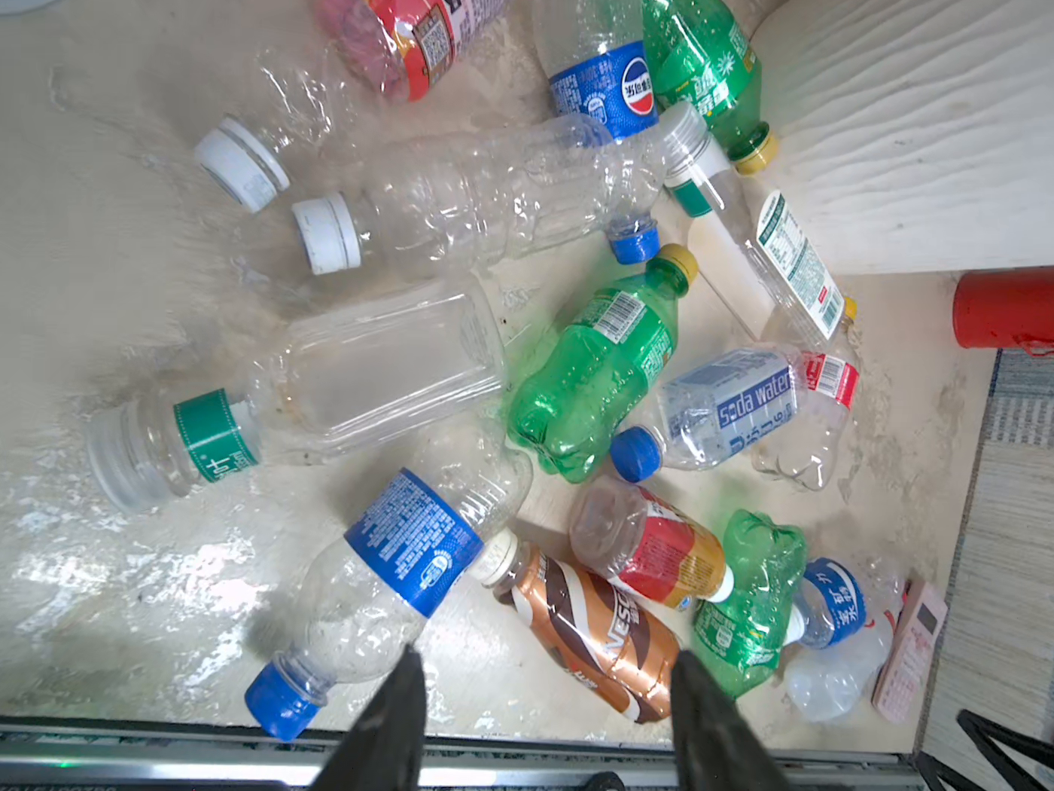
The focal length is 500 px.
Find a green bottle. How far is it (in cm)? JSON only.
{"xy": [572, 401], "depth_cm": 27.9}
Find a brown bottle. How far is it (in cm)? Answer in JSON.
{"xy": [617, 649], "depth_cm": 29.5}
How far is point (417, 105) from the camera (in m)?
0.277
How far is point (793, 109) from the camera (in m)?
0.359
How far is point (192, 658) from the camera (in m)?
0.235
